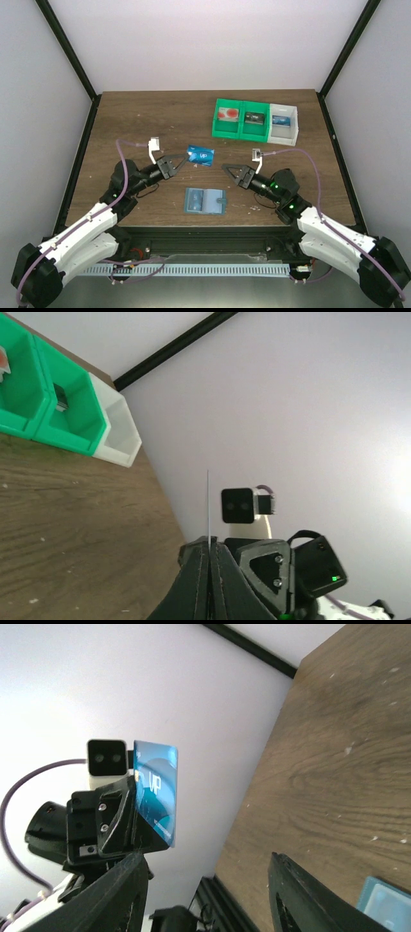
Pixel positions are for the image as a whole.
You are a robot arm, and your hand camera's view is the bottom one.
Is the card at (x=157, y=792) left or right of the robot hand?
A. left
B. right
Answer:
A
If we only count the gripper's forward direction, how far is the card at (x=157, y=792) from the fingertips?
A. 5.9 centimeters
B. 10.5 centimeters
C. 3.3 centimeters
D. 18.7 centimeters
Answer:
A
